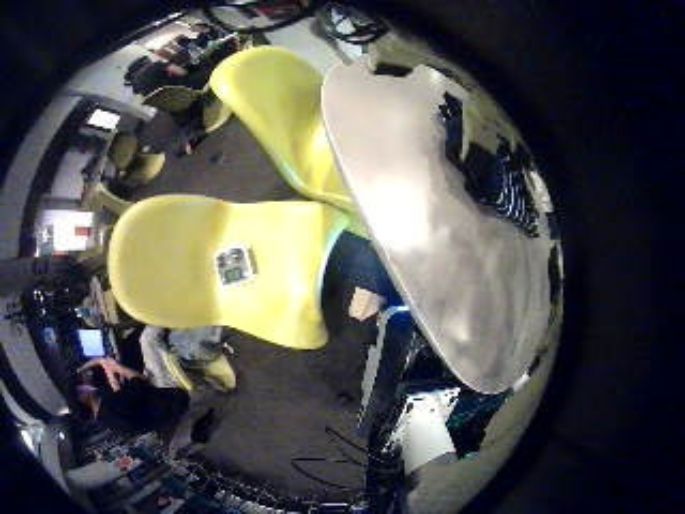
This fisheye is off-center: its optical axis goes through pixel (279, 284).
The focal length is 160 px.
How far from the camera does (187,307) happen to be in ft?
1.730

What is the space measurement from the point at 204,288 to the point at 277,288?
289 mm

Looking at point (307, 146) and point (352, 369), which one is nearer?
point (307, 146)

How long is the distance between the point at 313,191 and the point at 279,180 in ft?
2.462

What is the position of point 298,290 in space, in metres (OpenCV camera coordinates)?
(0.069, 0.018, 0.536)

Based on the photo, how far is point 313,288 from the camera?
20.82 inches

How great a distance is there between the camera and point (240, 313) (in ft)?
2.006

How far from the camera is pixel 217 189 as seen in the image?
1.207 metres

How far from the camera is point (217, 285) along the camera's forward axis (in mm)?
641

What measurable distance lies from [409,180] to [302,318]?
471 millimetres

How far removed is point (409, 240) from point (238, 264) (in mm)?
526

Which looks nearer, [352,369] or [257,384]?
[352,369]

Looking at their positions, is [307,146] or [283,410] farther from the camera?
[283,410]

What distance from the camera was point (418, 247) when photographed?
14.5 centimetres

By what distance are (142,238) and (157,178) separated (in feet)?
6.973

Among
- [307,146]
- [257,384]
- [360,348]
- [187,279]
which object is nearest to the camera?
[307,146]

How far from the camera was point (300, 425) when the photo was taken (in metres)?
1.068

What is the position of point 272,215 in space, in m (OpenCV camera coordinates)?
(-0.019, -0.248, 0.542)

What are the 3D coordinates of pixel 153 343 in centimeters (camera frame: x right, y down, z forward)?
(-81.7, 38.5, 84.3)

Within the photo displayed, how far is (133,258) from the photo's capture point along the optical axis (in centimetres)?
36.0

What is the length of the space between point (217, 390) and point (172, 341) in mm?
708

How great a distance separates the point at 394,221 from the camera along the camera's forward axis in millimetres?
152

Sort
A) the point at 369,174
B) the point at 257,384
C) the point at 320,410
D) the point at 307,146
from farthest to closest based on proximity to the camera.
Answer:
the point at 257,384, the point at 320,410, the point at 307,146, the point at 369,174
